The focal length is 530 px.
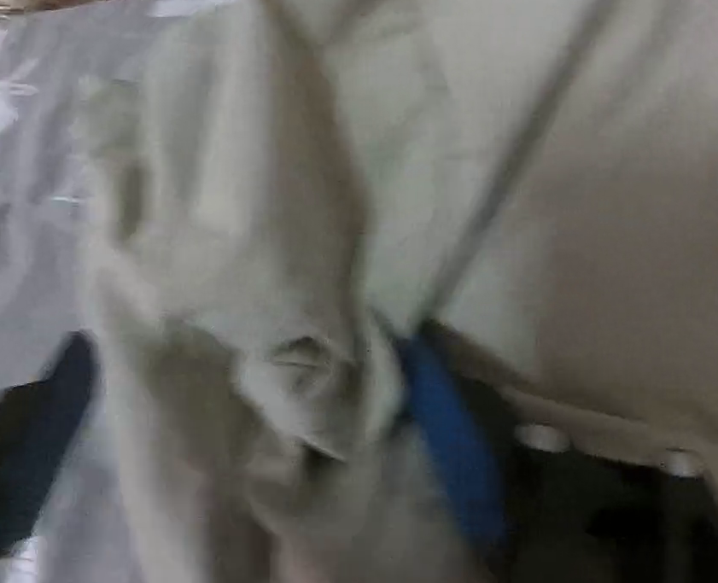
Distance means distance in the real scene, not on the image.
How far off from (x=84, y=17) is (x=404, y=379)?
0.921 ft

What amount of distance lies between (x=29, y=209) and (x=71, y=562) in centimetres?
13.9

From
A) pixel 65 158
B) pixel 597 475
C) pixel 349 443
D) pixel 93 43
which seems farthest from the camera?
pixel 93 43

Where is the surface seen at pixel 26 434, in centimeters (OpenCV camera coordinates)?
(-5.3, 2.6, 7.3)

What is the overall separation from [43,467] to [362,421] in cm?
6.6

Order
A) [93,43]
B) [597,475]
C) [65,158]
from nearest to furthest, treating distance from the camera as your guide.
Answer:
1. [597,475]
2. [65,158]
3. [93,43]

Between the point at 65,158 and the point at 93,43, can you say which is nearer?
the point at 65,158

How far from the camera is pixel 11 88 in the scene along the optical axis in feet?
0.71

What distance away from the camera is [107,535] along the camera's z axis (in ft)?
0.42

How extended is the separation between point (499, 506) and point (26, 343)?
0.511ft

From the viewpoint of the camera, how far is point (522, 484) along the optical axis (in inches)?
3.08

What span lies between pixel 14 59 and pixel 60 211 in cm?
13.1

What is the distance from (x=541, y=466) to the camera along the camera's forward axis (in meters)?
0.08

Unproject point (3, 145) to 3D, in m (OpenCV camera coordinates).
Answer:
(-0.163, -0.064, 0.196)

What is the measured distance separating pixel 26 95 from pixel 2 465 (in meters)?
0.23

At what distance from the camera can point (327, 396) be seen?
10.9 cm

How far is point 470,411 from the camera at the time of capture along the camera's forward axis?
9.2cm

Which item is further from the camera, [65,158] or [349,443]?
[65,158]

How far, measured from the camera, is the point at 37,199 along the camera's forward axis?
0.600 ft

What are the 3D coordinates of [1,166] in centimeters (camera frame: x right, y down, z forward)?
(-15.8, -5.2, 19.0)

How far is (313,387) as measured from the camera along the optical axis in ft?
0.35

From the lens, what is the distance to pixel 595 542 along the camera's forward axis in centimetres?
6.4
